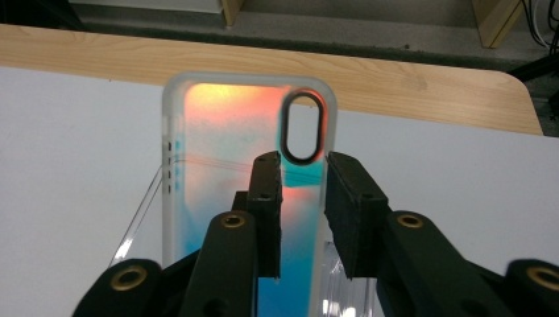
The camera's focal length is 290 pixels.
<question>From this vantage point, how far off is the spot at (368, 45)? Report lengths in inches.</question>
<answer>50.0 inches</answer>
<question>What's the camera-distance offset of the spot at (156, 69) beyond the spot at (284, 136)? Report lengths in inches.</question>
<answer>8.1 inches</answer>
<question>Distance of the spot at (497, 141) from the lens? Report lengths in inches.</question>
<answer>8.5 inches</answer>
